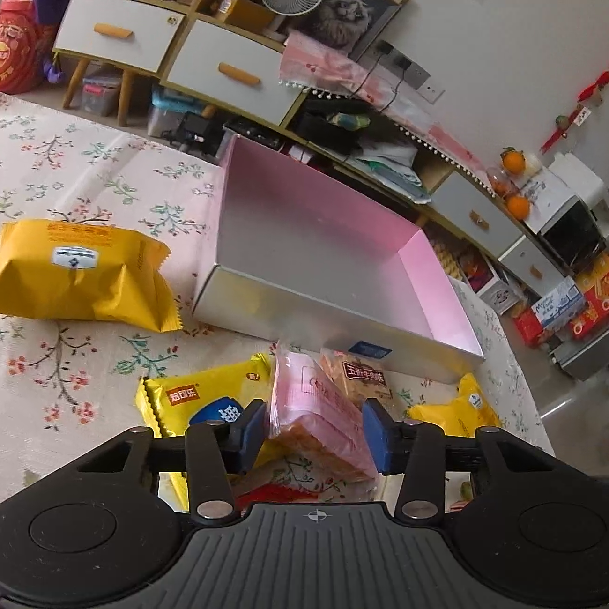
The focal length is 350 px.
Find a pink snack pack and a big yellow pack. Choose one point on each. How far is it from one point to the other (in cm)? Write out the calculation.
Pink snack pack: at (316, 421), depth ~ 13.5 cm
Big yellow pack: at (48, 269), depth ~ 12.7 cm
Gap across the image ~ 14.2 cm
Depth gap = 13.5 - 12.7 = 0.8 cm
Distance = sqrt(gap across the image**2 + depth gap**2) = sqrt(14.2**2 + 0.8**2) = 14.2 cm
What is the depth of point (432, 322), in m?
0.36
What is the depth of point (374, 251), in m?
0.40
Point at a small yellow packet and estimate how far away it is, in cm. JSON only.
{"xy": [459, 417], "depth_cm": 23.1}
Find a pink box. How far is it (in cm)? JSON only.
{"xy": [306, 263], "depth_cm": 30.2}
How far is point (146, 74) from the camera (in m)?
0.68
